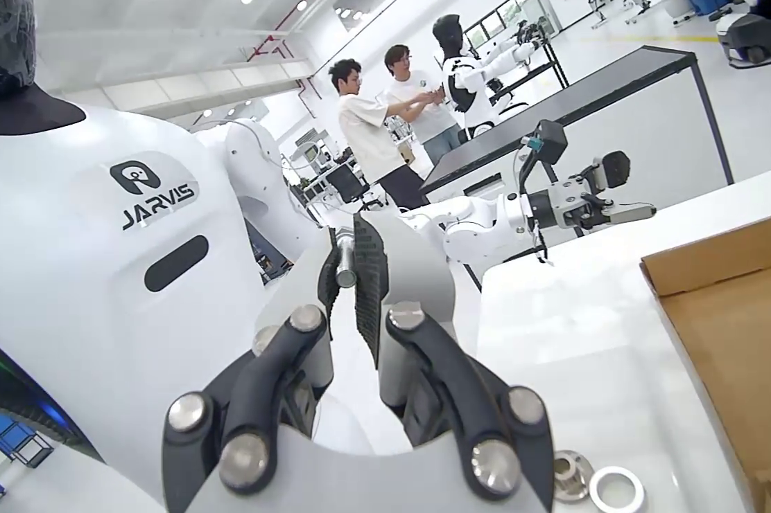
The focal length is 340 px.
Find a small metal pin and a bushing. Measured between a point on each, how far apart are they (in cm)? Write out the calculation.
Small metal pin: pixel (344, 259), depth ~ 12.1 cm
Bushing: pixel (566, 483), depth ~ 33.5 cm
Offset in the image plane ~ 33.4 cm
Depth offset = 33.5 - 12.1 = 21.4 cm
Distance = sqrt(offset in the image plane**2 + depth offset**2) = sqrt(33.4**2 + 21.4**2) = 39.7 cm
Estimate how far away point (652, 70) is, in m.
0.69
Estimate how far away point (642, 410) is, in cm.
36.3
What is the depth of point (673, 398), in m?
0.35
